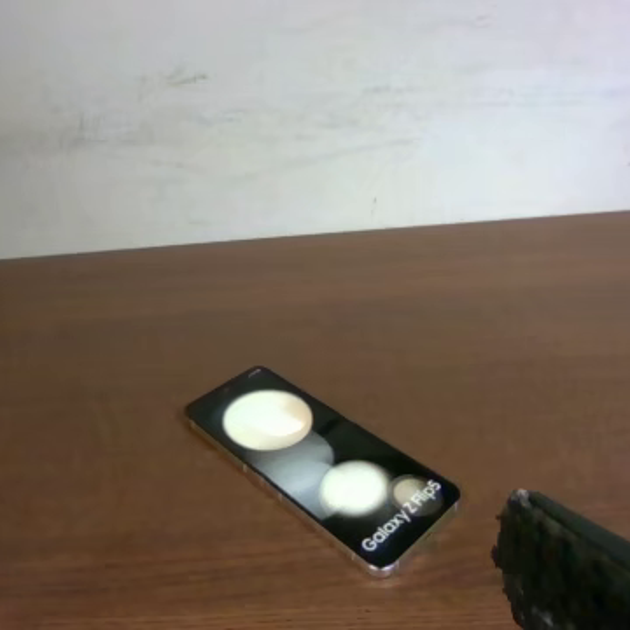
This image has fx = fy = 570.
Would moving the gripper 70 mm in its pointing direction leave it still before the phone? Yes.
For alignment with the phone, would you move the gripper left or right? right
